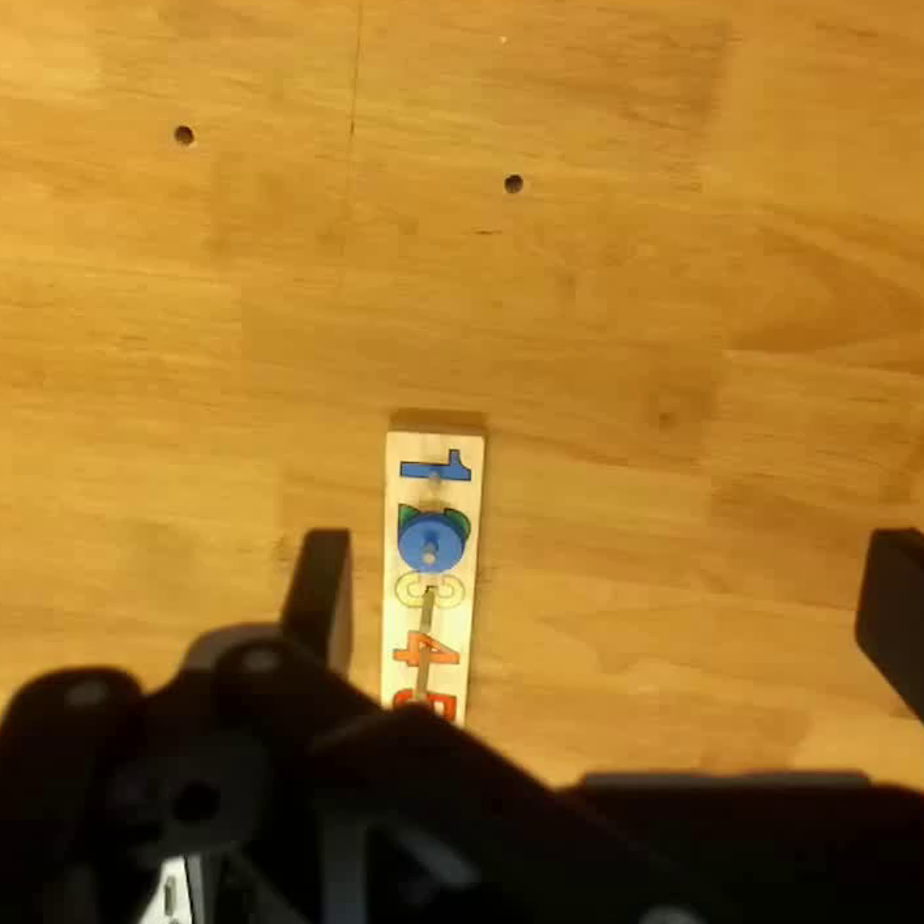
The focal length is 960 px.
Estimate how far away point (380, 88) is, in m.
0.443
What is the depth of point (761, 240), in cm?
46.4
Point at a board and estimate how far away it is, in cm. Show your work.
Location: (453, 619)
Edge pixels: (384, 570), (476, 575)
Apparent span = sqrt((476 - 384)**2 + (575 - 570)**2) = 92 px
Actual span ~ 5.4 cm
Depth = focal length * actual span / apparent span = 960 * 5.4 / 92 = 56.3 cm
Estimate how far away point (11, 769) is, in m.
0.093
